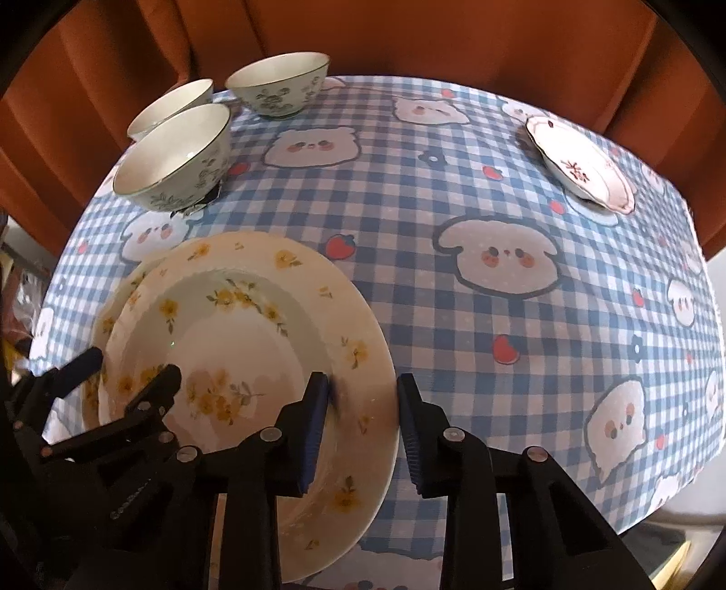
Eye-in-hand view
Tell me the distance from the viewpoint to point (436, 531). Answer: Around 13 cm.
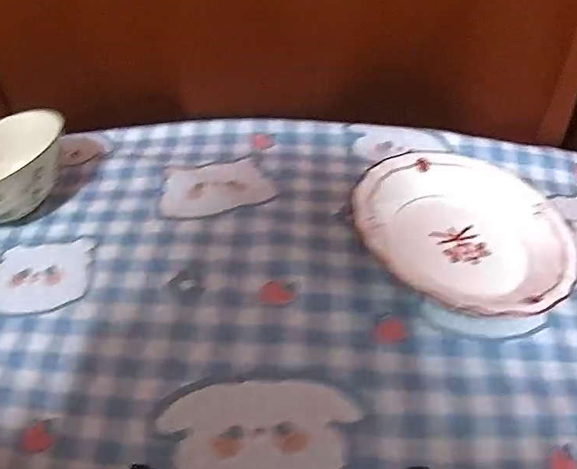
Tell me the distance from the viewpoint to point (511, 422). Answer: Around 25 cm.
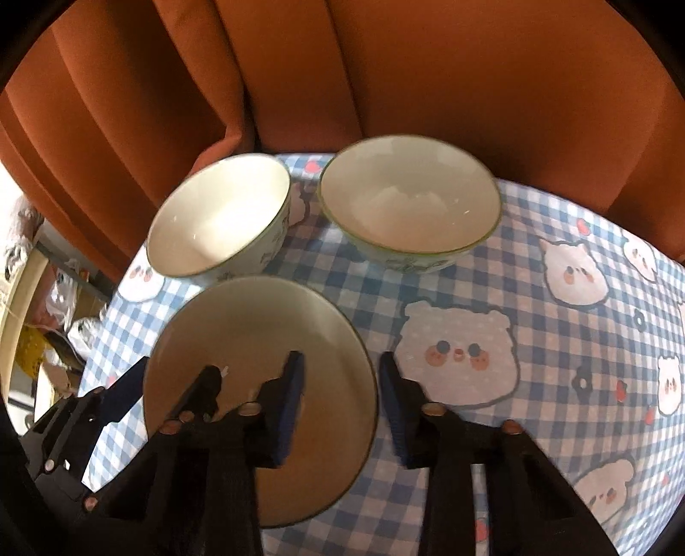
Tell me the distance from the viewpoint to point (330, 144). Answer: Around 28 cm.
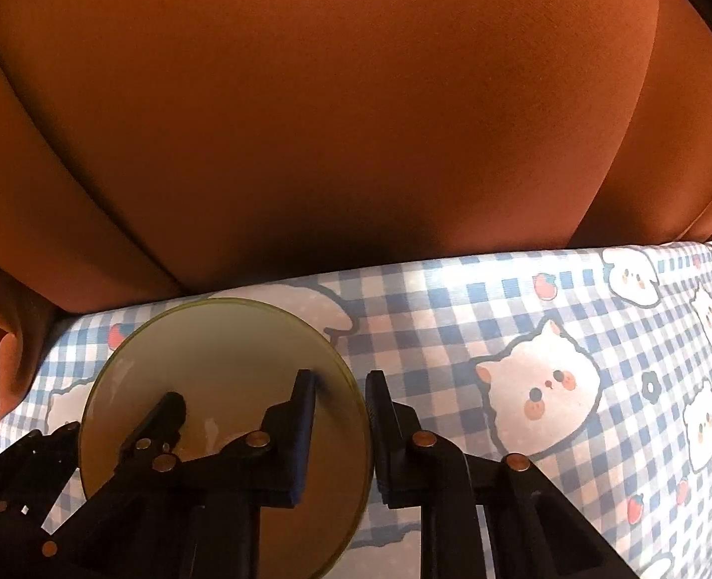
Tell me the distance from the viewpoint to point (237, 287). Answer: Around 22 cm.
